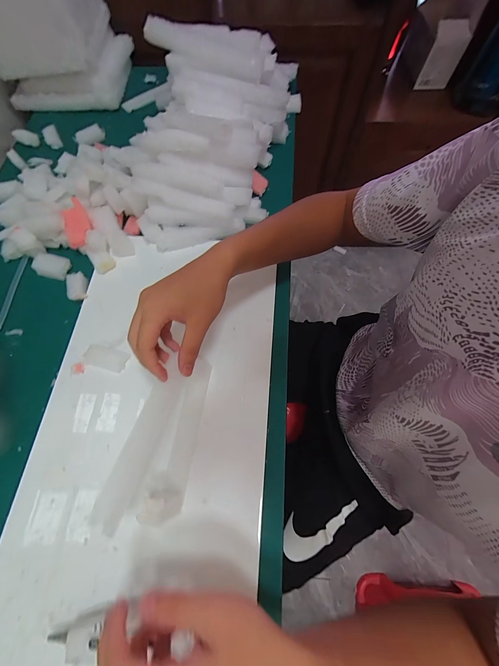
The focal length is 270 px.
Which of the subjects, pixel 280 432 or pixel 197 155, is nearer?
pixel 280 432

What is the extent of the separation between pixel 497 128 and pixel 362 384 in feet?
1.066

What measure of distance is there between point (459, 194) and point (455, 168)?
0.025 metres

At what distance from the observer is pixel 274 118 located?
0.480 m

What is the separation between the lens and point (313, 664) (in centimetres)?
19.7

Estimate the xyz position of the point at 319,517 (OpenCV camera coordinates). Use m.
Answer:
(0.113, 0.297, 0.435)

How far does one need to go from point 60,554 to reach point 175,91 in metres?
0.654

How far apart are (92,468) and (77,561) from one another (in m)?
0.093

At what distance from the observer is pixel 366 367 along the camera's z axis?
0.437 m

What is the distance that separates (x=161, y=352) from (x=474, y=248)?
311 millimetres

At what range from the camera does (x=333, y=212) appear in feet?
1.169

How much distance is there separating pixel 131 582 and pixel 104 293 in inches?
14.76

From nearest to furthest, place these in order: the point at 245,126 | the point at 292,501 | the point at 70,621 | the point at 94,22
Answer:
the point at 70,621
the point at 245,126
the point at 292,501
the point at 94,22

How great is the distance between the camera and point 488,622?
26.6 centimetres

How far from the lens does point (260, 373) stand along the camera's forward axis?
0.381 m

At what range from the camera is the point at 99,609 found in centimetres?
28.5

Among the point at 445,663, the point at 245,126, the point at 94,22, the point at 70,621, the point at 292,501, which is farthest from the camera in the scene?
the point at 94,22

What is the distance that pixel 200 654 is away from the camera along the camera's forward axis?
0.604 ft

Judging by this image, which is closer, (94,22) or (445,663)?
(445,663)

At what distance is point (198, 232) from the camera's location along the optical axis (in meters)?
0.451

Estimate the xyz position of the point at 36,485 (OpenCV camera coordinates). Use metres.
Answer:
(-0.262, 0.187, 0.333)

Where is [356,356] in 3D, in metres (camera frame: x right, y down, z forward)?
(0.192, 0.041, 0.484)
